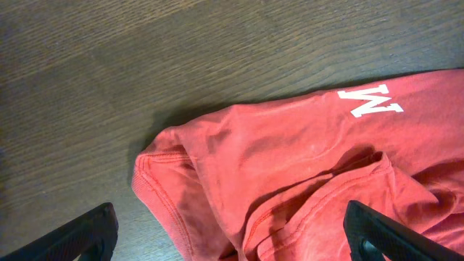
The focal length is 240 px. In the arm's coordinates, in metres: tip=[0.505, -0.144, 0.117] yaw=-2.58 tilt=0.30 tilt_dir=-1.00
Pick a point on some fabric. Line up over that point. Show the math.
Fabric: at (250, 175)
Where the gripper would land: (231, 153)
Gap right in the picture ≈ 0.016 m
Gap up in the picture ≈ -0.021 m
Picture right, in the arm's axes = (cos(yaw), sin(yaw)) = (cos(-2.58), sin(-2.58)) = (-0.846, -0.533)
Picture up, in the arm's axes = (-sin(yaw), cos(yaw)) = (0.533, -0.846)
Move = gap right * picture right + gap up * picture up = 0.016 * (-0.846, -0.533) + (-0.021) * (0.533, -0.846) = (-0.025, 0.009) m
Target = tip + move = (0.505, -0.144) + (-0.025, 0.009) = (0.480, -0.135) m
Length of the move = sqrt((-0.025)^2 + 0.009^2) = 0.027 m
Lined up to begin with (within 0.02 m)? 0.027 >= 0.02, so no
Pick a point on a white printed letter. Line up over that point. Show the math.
White printed letter: at (359, 94)
Where the gripper would land: (231, 153)
Gap right in the picture ≈ 0.108 m
Gap up in the picture ≈ 0.049 m
Picture right, in the arm's axes = (cos(yaw), sin(yaw)) = (cos(-2.58), sin(-2.58)) = (-0.846, -0.533)
Picture up, in the arm's axes = (-sin(yaw), cos(yaw)) = (0.533, -0.846)
Move = gap right * picture right + gap up * picture up = 0.108 * (-0.846, -0.533) + 0.049 * (0.533, -0.846) = (-0.065, -0.099) m
Target = tip + move = (0.505, -0.144) + (-0.065, -0.099) = (0.440, -0.243) m
Length of the move = sqrt((-0.065)^2 + (-0.099)^2) = 0.118 m
Lined up to begin with (within 0.02 m)? 0.118 >= 0.02, so no
